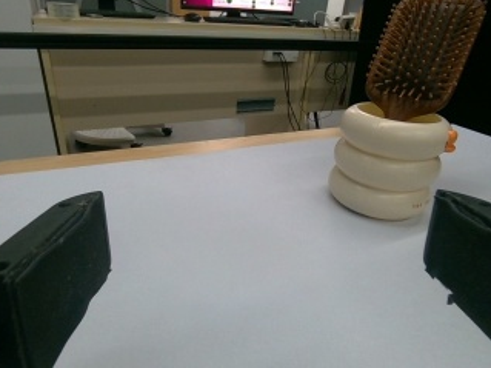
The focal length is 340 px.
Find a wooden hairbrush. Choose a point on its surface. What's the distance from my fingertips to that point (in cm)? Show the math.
Where the fingertips would meet: pixel (258, 205), depth ≈ 11.4 cm
Wooden hairbrush: pixel (434, 25), depth ≈ 32.1 cm
Ahead = object depth - fingertip depth = 32.1 - 11.4 = 20.7 cm
Right of the fingertips ≈ 18.9 cm
Down from the fingertips ≈ -16.1 cm
Straight-line distance = √(ahead² + right² + down²) = √(20.7² + 18.9² + (-16.1)²) = 32.3 cm
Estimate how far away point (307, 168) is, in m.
0.439
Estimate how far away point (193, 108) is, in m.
1.552
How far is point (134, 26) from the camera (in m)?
1.240
